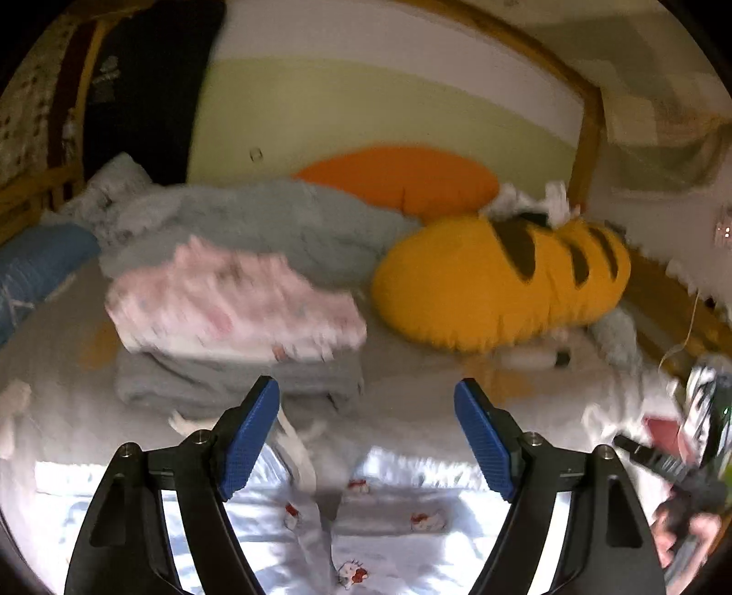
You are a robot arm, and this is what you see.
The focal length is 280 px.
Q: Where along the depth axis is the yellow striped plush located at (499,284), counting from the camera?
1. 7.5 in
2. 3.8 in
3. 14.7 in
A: 3
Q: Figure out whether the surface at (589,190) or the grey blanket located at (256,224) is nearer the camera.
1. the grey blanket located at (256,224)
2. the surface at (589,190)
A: 1
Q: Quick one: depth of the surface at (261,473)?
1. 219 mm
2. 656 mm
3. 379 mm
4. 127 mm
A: 1
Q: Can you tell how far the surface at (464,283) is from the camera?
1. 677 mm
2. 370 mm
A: 2
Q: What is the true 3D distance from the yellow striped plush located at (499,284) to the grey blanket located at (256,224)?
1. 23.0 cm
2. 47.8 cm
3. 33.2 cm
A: 2
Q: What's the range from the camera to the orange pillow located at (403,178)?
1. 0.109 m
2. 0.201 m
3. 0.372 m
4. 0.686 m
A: 4
